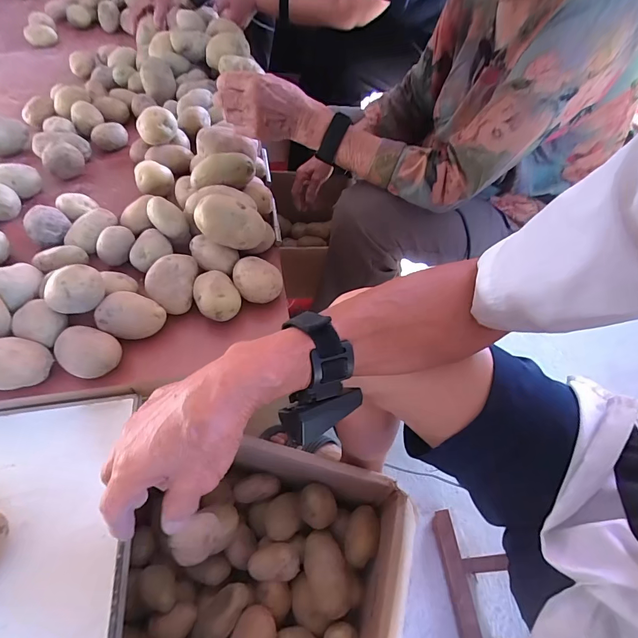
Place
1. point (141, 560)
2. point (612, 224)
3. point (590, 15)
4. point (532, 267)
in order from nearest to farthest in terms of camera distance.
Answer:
point (612, 224) → point (532, 267) → point (590, 15) → point (141, 560)

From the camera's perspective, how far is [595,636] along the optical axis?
1.065 feet

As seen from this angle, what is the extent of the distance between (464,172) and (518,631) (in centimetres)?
75.5

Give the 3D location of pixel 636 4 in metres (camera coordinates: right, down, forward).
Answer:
(0.325, -0.323, 0.389)

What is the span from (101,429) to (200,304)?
17.1 centimetres

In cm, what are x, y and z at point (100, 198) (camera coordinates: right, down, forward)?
(-36.5, -20.1, 63.3)

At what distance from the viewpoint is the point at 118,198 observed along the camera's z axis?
0.637m

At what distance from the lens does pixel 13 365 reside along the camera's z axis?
1.278ft

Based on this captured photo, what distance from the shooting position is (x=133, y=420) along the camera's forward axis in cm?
27.6

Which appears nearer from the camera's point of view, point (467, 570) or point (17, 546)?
point (17, 546)

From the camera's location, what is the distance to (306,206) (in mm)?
864

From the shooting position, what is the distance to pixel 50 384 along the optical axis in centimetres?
42.3

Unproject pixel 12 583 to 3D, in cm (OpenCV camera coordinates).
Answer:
(-26.7, 23.0, 33.1)

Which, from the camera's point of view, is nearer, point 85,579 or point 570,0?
point 85,579

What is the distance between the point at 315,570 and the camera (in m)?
0.550

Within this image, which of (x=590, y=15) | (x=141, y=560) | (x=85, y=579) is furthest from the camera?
(x=141, y=560)

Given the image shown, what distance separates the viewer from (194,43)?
77.2 centimetres

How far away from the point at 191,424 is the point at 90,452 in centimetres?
23.1

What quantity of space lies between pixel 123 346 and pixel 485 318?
0.392 meters

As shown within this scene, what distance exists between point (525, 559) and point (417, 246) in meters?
0.426

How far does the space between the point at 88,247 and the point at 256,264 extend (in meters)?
0.236

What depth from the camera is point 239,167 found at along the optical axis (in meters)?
0.528

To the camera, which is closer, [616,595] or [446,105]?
[616,595]
